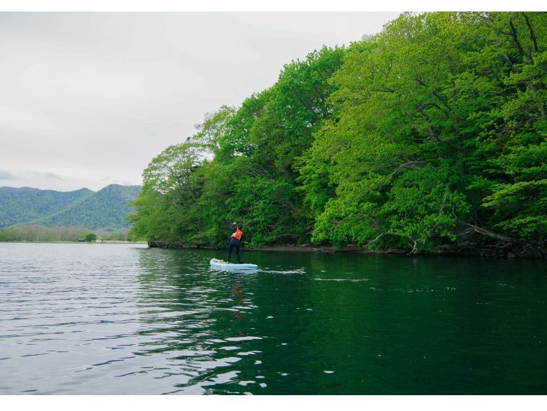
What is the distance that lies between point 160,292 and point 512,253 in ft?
97.0

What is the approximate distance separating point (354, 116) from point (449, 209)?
10.3 meters

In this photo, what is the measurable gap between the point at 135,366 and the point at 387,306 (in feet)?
26.3

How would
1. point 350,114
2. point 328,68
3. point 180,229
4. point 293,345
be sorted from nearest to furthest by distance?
point 293,345 < point 350,114 < point 328,68 < point 180,229

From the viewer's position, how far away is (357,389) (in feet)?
20.6

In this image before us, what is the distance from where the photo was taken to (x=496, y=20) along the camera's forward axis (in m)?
30.6

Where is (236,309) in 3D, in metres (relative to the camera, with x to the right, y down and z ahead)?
(-1.04, 2.94, 12.77)

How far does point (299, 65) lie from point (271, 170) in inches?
564

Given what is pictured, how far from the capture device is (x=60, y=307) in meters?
13.3

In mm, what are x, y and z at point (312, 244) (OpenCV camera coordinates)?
(4821, 4813, 55745)

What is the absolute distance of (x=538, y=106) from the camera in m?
27.8

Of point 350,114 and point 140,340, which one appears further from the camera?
point 350,114

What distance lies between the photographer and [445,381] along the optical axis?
648cm

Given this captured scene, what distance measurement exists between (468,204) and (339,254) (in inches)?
610

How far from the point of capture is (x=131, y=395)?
6170 mm

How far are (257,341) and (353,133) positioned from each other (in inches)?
1164

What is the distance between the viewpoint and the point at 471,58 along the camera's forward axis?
30378 mm

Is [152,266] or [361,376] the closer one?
[361,376]

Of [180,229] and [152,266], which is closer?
[152,266]

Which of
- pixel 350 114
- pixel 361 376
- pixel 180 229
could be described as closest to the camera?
pixel 361 376

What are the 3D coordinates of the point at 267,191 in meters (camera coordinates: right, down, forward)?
(-0.69, -1.75, 54.43)

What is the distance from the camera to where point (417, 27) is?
34.5 metres

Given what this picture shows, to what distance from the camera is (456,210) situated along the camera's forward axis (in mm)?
31612
